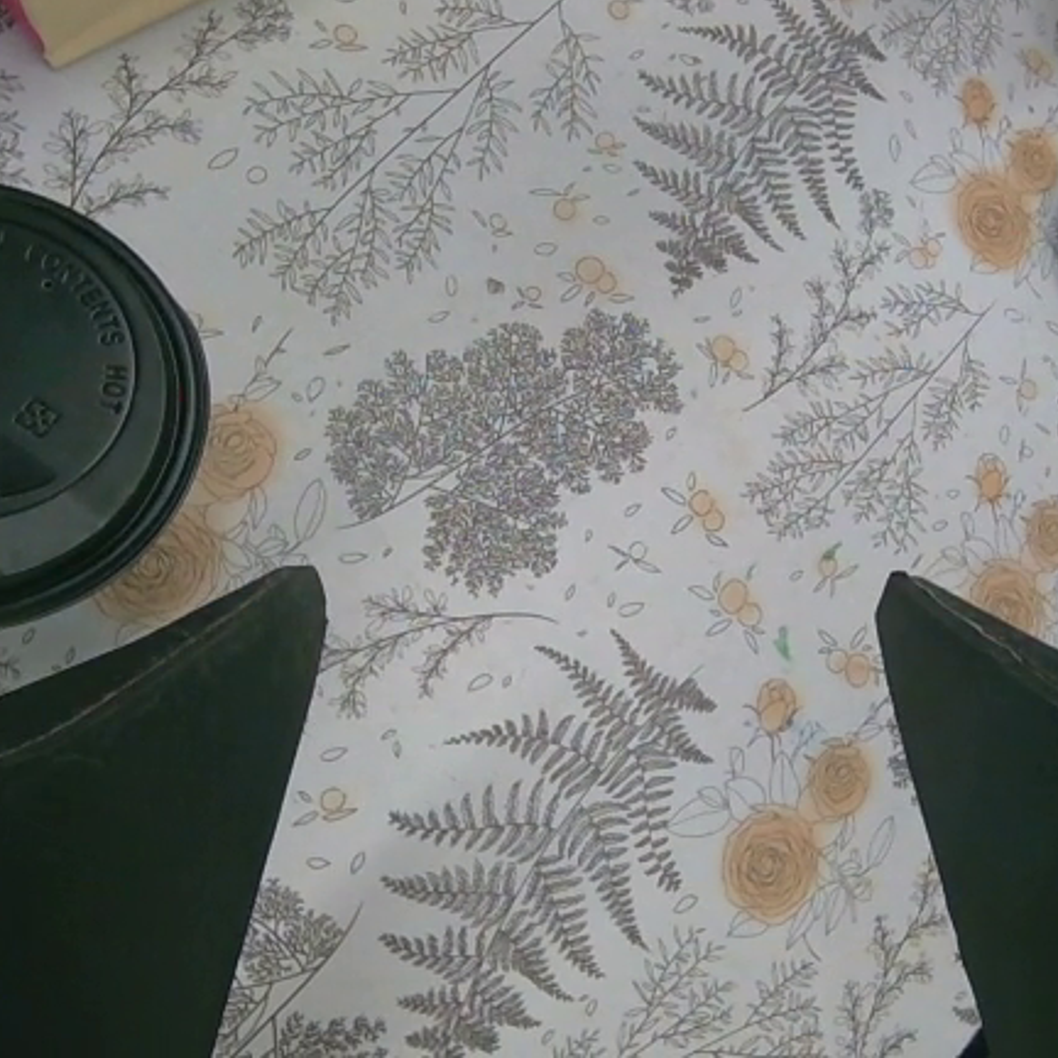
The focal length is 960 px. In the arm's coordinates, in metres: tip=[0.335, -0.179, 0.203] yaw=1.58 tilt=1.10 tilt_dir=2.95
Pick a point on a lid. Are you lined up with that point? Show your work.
Lid: pixel (28, 395)
Where the gripper would land, going straight down: (410, 626)
Offset right in the image ≈ -0.095 m
Offset up in the image ≈ 0.040 m
Image right, in the arm's axes = (cos(yaw), sin(yaw)) = (cos(1.58), sin(1.58)) = (-0.009, 1.000)
Image up, in the arm's axes = (-sin(yaw), cos(yaw)) = (-1.000, -0.009)
Move = offset right × image right + offset up × image up = -0.095 × (-0.009, 1.000) + 0.040 × (-1.000, -0.009) = (-0.039, -0.095) m
Goal = tip + move = (0.335, -0.179) + (-0.039, -0.095) = (0.296, -0.274) m
Length of the move = √((-0.039)² + (-0.095)²) = 0.103 m
Lined up (within 0.02 m)? 0.103 ≥ 0.02, so no
